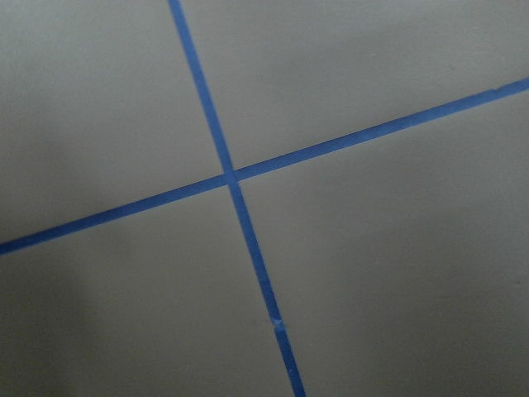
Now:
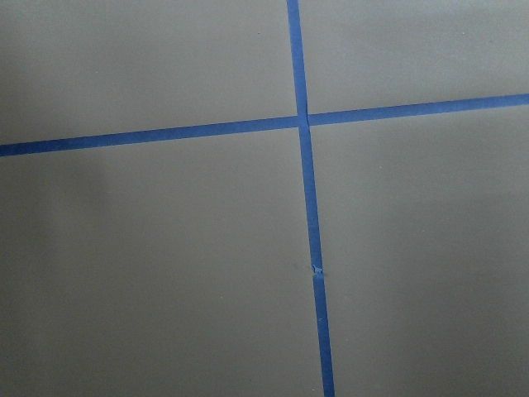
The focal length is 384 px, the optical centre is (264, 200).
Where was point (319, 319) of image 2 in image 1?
[289, 371]
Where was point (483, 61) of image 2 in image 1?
[401, 78]
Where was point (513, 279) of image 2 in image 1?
[482, 294]
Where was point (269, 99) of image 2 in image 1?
[193, 164]
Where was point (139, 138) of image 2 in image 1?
[78, 227]
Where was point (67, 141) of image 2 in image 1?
[13, 244]
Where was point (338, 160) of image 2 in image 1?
[273, 208]
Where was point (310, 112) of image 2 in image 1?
[235, 168]
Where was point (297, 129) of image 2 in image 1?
[226, 187]
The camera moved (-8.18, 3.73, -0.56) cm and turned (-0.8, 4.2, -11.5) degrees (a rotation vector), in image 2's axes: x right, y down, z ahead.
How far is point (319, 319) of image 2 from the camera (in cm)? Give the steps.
Same point in image 1: (289, 371)
Lens distortion: small
Corrected for the turn = (289, 371) rotated by (0.8, -4.2, 11.5) degrees = (227, 364)
Shift in x = 227 - 319 = -92 px
Pixels from centre = 227 - 264 = -37 px
Depth = (focal length * move right - pixels from centre * move ahead) / shift = (384 * (-8.18) - (-37) * (-0.56)) / (-92) = (-3141.12 - 20.72) / (-92) = -3161.84 / (-92) = 34.4 cm
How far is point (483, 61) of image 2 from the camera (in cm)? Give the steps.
Same point in image 1: (401, 78)
Lens distortion: small
Corrected for the turn = (401, 78) rotated by (0.8, -4.2, 11.5) degrees = (392, 102)
Shift in x = 392 - 483 = -91 px
Pixels from centre = 392 - 264 = 128 px
Depth = (focal length * move right - pixels from centre * move ahead) / shift = (384 * (-8.18) - 128 * (-0.56)) / (-91) = (-3141.12 - (-71.68)) / (-91) = -3069.44 / (-91) = 33.7 cm
